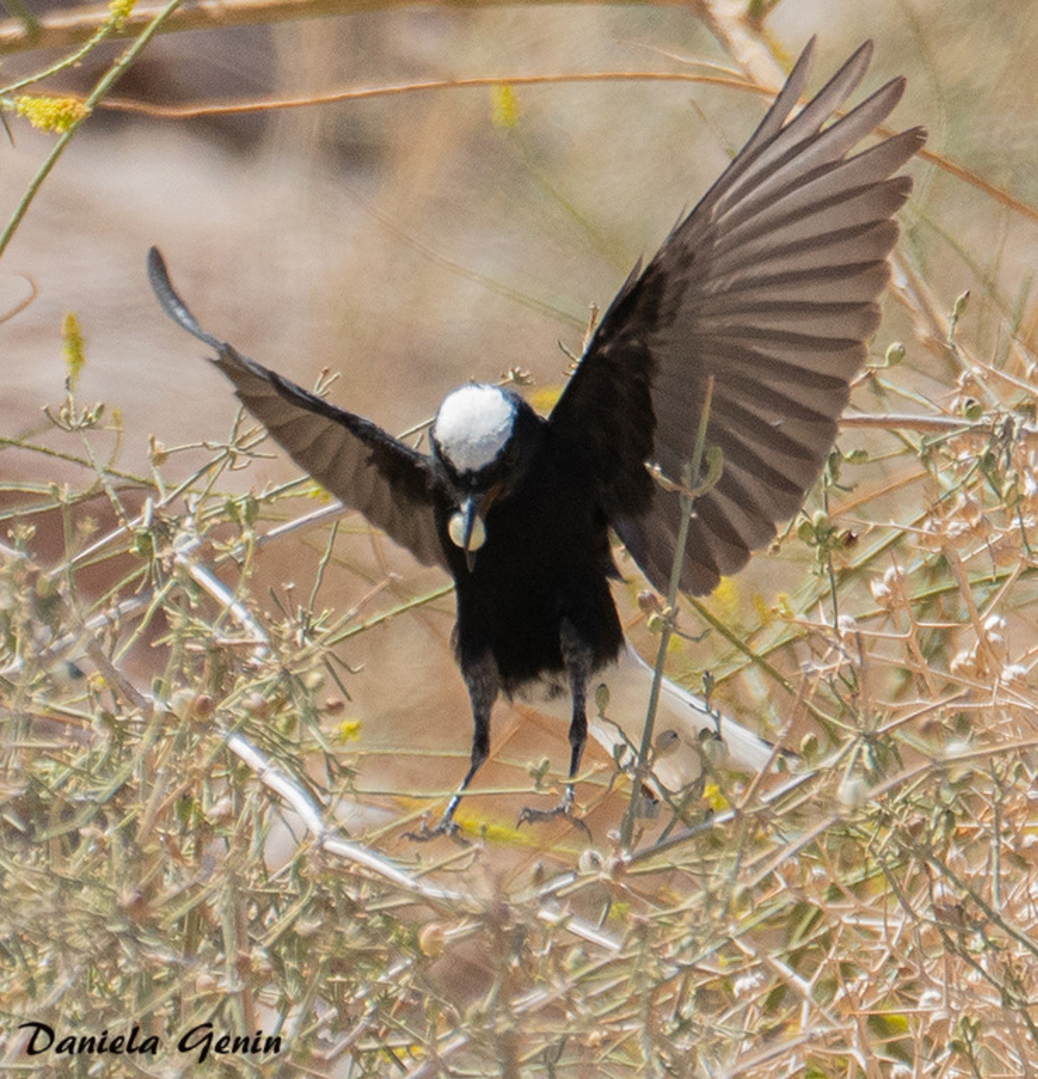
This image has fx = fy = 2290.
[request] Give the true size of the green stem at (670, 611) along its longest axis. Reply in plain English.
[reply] Tip to tip, the green stem at (670, 611) measures about 12.3 cm.
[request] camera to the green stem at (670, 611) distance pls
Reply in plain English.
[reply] Relative to the camera, the green stem at (670, 611) sits at a depth of 59.0 cm.
